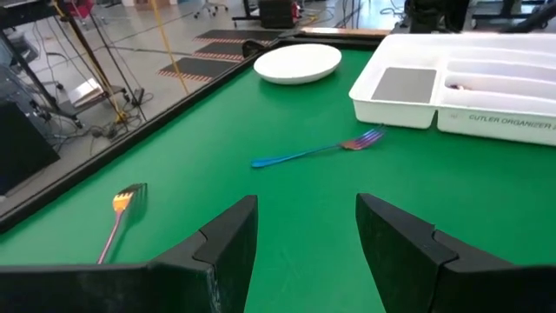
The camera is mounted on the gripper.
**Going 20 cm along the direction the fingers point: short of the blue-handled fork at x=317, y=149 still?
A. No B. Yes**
B

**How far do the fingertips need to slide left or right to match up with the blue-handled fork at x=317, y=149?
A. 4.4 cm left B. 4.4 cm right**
B

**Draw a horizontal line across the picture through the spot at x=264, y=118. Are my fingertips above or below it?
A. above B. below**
B

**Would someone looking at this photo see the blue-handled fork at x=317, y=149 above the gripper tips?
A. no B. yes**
B

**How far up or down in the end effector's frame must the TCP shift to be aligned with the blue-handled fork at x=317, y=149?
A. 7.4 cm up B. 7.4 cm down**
B

